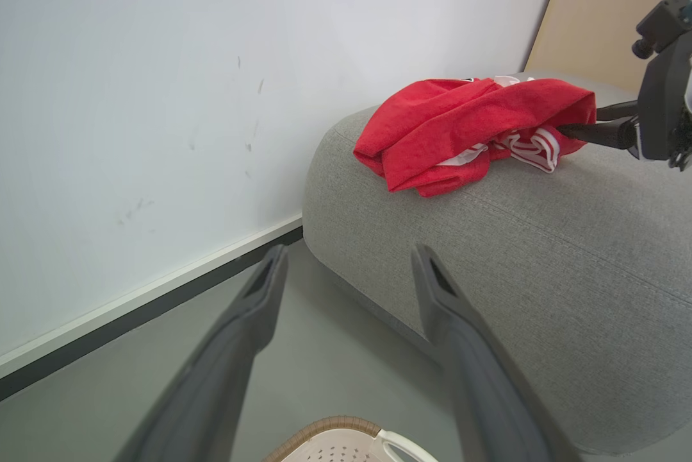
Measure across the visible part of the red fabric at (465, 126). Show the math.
True size ~ 23.5 cm
Edge pixels: (359, 160), (584, 89)
Size in pixels = sqrt((584 - 359)**2 + (160 - 89)**2) = 236 px
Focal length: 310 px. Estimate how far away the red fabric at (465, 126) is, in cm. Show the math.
Depth = focal length * true size / size in pixels = 310 * 23.5 / 236 = 30.9 cm
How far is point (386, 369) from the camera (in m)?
0.511
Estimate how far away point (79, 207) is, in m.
0.372
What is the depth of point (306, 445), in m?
0.299
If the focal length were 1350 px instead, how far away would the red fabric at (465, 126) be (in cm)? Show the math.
Depth = focal length * true size / size in pixels = 1350 * 23.5 / 236 = 134.4 cm
